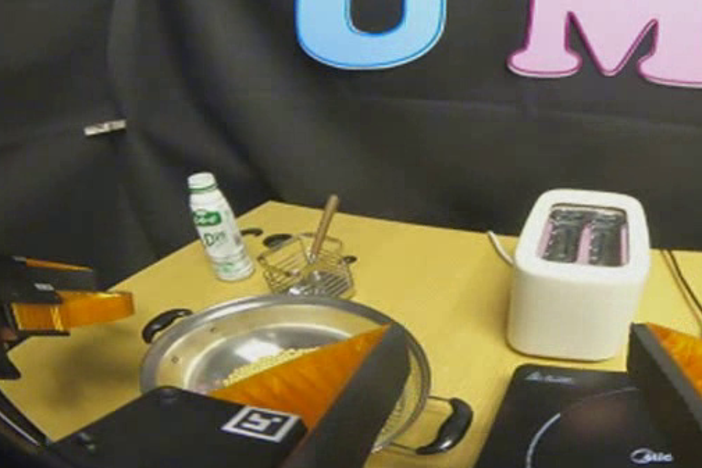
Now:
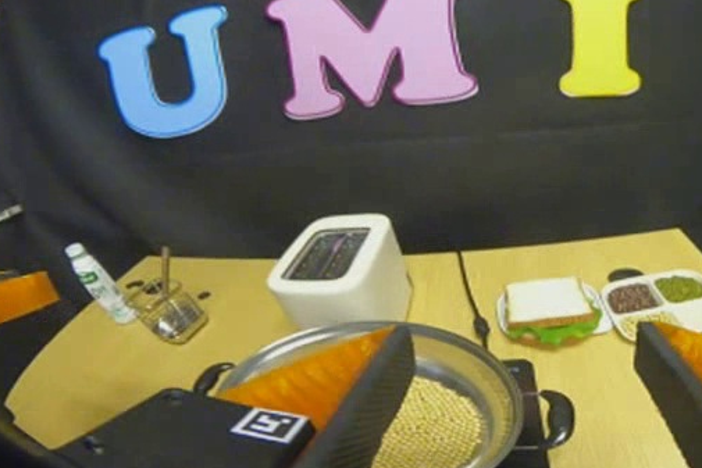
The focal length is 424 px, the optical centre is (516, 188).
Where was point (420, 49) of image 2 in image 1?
[678, 26]
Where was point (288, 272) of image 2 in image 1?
[540, 250]
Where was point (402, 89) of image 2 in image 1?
[648, 64]
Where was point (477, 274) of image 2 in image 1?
[693, 275]
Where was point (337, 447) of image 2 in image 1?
on the gripper
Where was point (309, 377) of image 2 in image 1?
on the gripper
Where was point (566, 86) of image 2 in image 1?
out of view
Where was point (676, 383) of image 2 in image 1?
on the gripper
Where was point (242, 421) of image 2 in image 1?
on the gripper
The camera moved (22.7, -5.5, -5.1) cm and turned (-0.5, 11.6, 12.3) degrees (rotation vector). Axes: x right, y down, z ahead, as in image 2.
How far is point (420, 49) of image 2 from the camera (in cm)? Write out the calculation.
In image 1: (678, 26)
Lens distortion: too large to triangulate
Estimated depth ≈ 66.3 cm
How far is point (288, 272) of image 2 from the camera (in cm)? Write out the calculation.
In image 1: (540, 250)
Lens distortion: too large to triangulate
Estimated depth ≈ 43.6 cm
